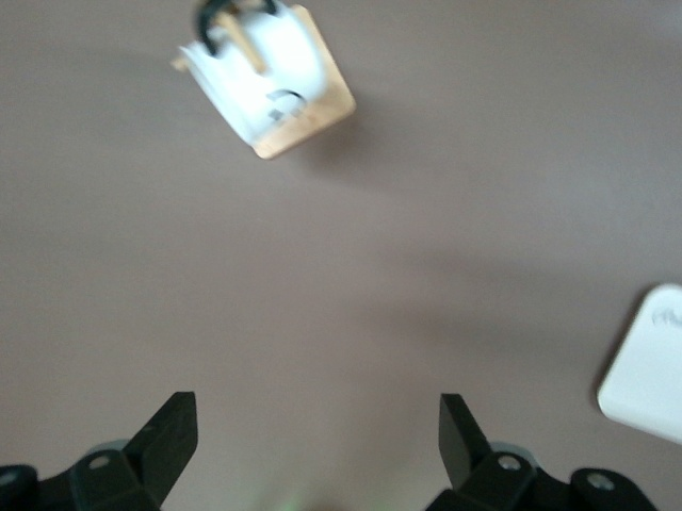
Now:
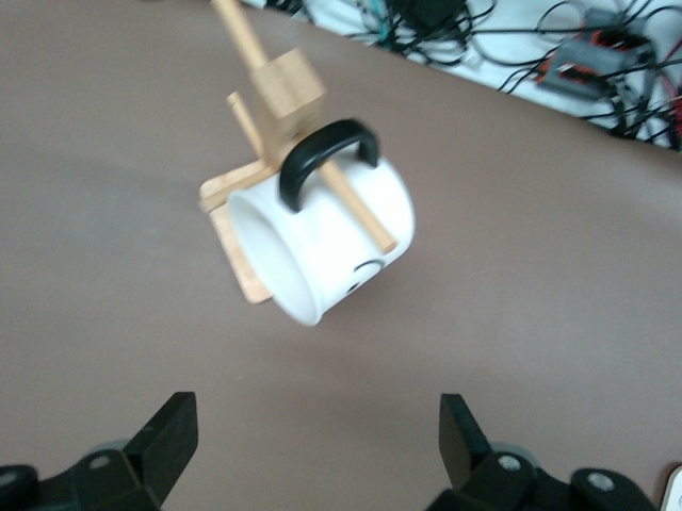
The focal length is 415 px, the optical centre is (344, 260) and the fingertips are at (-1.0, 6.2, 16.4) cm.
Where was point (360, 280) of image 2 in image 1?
[279, 108]
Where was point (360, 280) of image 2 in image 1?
[279, 107]
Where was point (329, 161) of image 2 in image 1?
[226, 13]
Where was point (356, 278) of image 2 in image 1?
[275, 105]
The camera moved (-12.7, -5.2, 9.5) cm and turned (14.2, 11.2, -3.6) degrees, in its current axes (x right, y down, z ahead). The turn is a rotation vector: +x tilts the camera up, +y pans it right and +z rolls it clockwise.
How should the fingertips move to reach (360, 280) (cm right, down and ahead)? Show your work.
In image 1: (279, 108)
Lens distortion: small
Without the rotation = (279, 108) rotated by (-14.2, -11.2, 3.6) degrees = (205, 207)
Parallax in x = 205 - 360 = -155 px
Pixels from centre = 205 - 344 = -139 px
Depth = (focal length × move right - pixels from centre × move ahead) / parallax = (415 × (-12.7) - (-139) × 9.5) / (-155) = (-5270.5 - (-1320.5)) / (-155) = -3950 / (-155) = 25.5 cm
Right of the camera = (x - centre x) × depth / focal length = (360 - 344) × 25.5 / 415 = 1.0 cm
Down from the camera = (y - centre y) × depth / focal length = (280 - 260) × 25.5 / 415 = 1.2 cm
Offset = (right, down, depth) - fingertips = (1.0, 1.2, 25.5) - (-1.0, 6.2, 16.4) = (2.0, -5.0, 9.1) cm
Between the fingers? no
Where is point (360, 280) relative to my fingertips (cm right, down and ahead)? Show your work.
In image 1: (279, 107)
Lens distortion: small
Without the rotation = (279, 107) rotated by (-14.2, -11.2, 3.6) degrees = (205, 206)
Parallax in x = 205 - 360 = -155 px
Pixels from centre = 205 - 344 = -139 px
Depth = (focal length × move right - pixels from centre × move ahead) / parallax = (415 × (-12.7) - (-139) × 9.5) / (-155) = (-5270.5 - (-1320.5)) / (-155) = -3950 / (-155) = 25.5 cm
Right of the camera = (x - centre x) × depth / focal length = (360 - 344) × 25.5 / 415 = 1.0 cm
Down from the camera = (y - centre y) × depth / focal length = (280 - 260) × 25.5 / 415 = 1.2 cm
Offset = (right, down, depth) - fingertips = (1.0, 1.2, 25.5) - (-1.0, 6.2, 16.4) = (2.0, -5.0, 9.1) cm
Between the fingers? no
